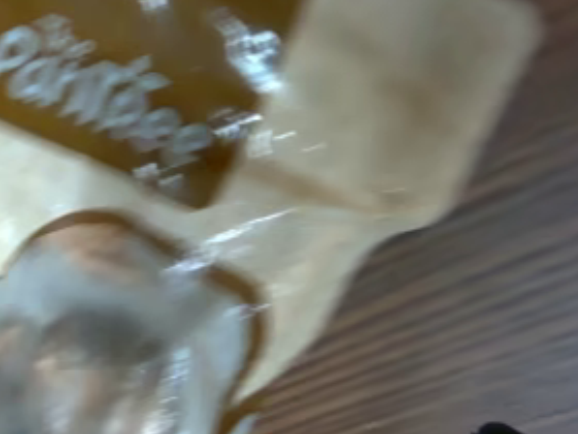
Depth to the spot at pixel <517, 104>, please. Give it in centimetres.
14.8 cm
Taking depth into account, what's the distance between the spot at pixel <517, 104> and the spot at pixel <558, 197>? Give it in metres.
0.022 m
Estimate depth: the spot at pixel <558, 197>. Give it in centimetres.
15.4 cm
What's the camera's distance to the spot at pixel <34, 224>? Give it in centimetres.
16.2 cm
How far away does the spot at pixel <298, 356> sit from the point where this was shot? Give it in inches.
7.2 in
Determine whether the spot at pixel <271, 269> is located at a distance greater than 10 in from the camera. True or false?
false
